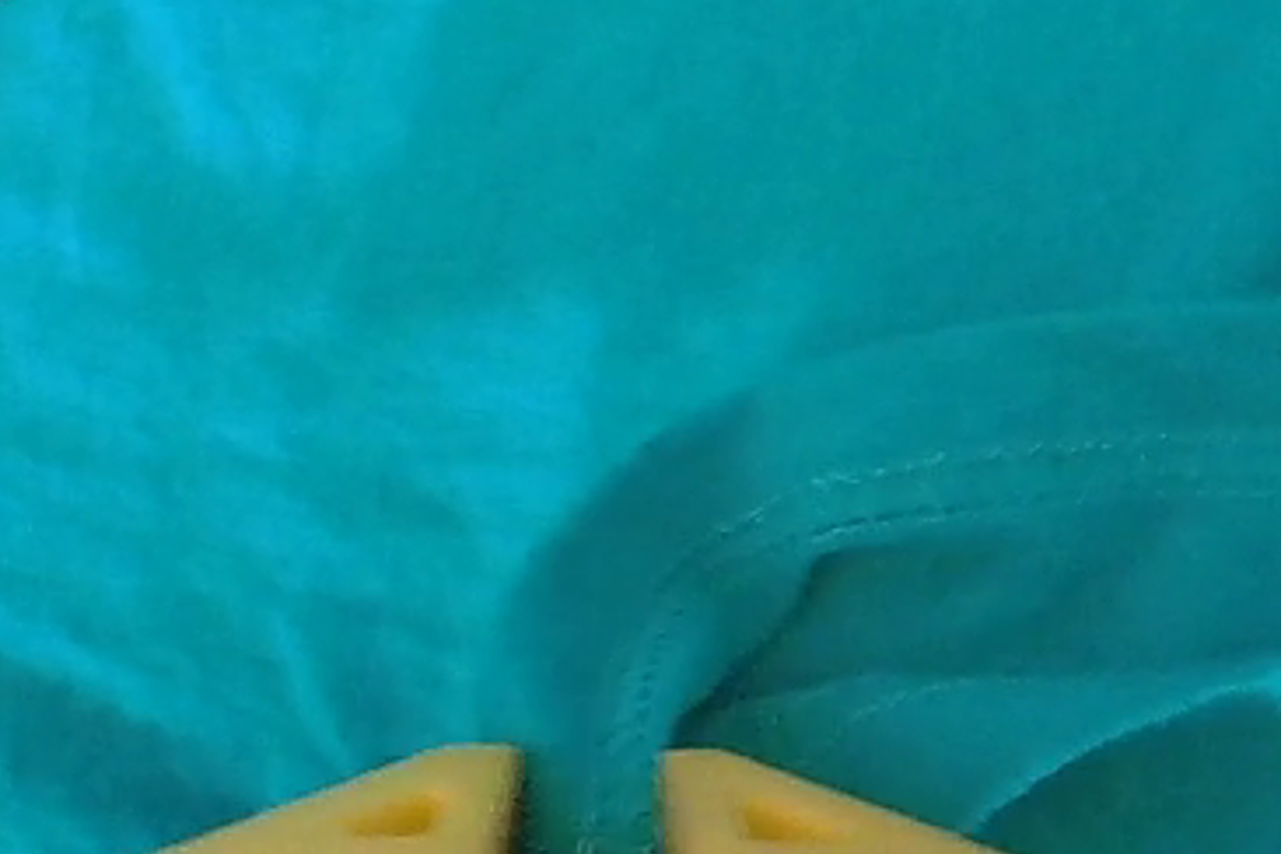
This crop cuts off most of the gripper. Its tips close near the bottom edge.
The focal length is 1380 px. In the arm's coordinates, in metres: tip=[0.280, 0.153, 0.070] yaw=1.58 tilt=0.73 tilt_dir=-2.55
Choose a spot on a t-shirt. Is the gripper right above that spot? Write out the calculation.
T-shirt: pixel (827, 131)
Going straight down, the gripper lands at: (808, 713)
Error right in the image ≈ 0.002 m
Error up in the image ≈ 0.061 m
Image right, in the arm's axes = (cos(yaw), sin(yaw)) = (cos(1.58), sin(1.58)) = (-0.009, 1.000)
Image up, in the arm's axes = (-sin(yaw), cos(yaw)) = (-1.000, -0.009)
Move = error right · image right + error up · image up = 0.002 · (-0.009, 1.000) + 0.061 · (-1.000, -0.009) = (-0.061, 0.001) m
Target = tip + move = (0.280, 0.153) + (-0.061, 0.001) = (0.219, 0.154) m
Distance to move = √((-0.061)² + 0.001²) = 0.061 m
Lined up (within 0.02 m)? 0.061 ≥ 0.02, so no
